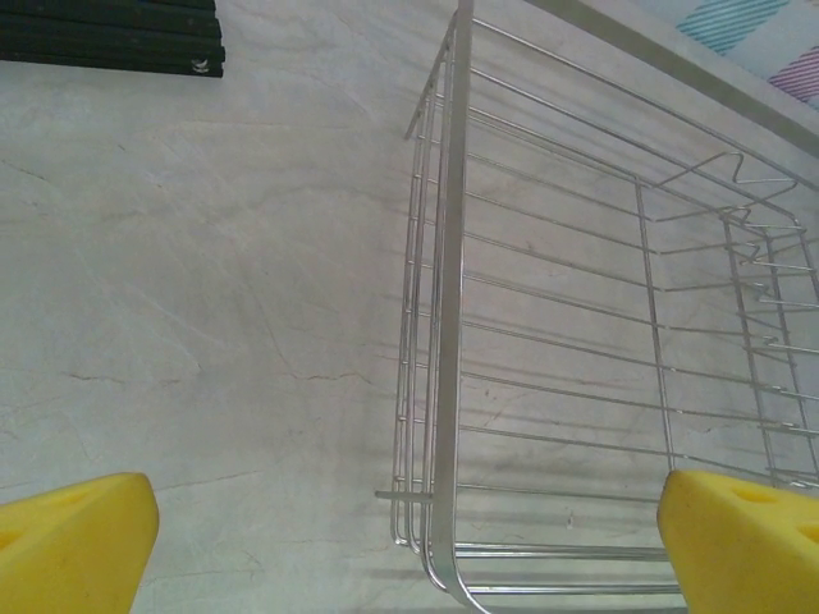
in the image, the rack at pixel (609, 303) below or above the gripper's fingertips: above
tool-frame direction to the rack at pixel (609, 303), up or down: down
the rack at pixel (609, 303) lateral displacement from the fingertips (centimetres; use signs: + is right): +15.9
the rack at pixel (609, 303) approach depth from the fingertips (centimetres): 27.9
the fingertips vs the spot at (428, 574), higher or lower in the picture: higher
